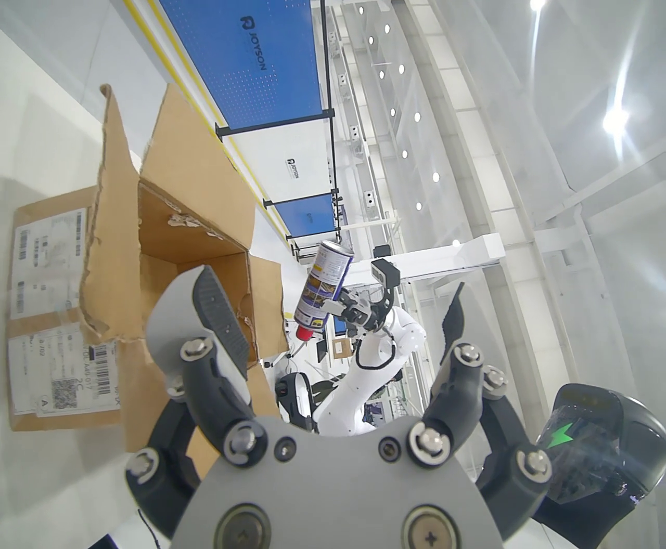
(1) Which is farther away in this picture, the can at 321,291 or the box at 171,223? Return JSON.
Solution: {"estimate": "can"}
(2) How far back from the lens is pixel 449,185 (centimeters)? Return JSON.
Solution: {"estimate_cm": 563.6}
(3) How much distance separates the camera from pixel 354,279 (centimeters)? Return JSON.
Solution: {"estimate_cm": 573.9}
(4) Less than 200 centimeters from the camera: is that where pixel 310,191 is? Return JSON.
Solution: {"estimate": false}
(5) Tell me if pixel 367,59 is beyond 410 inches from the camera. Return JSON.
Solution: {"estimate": false}
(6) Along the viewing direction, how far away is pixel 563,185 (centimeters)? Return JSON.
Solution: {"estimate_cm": 393.2}
